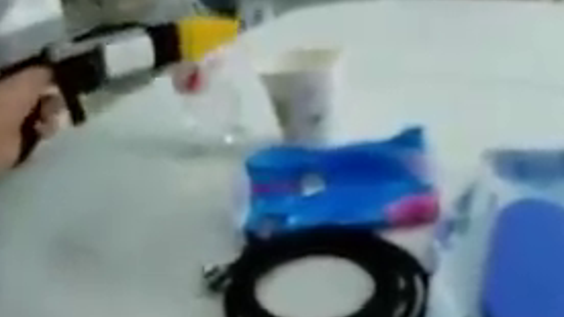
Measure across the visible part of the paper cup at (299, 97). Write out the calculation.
Real size ≈ 5.4 cm
Endpoints: (268, 97), (334, 97)
Apparent size = 334 - 268 = 66 px
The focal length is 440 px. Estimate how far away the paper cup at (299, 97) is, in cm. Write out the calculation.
Distance = focal length * real size / apparent size = 440 * 5.4 / 66 = 36.0 cm
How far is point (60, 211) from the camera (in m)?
0.392
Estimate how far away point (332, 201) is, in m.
0.293
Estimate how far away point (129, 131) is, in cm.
53.8
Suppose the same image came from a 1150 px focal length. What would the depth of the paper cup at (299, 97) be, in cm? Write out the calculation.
Distance = focal length * real size / apparent size = 1150 * 5.4 / 66 = 94.1 cm
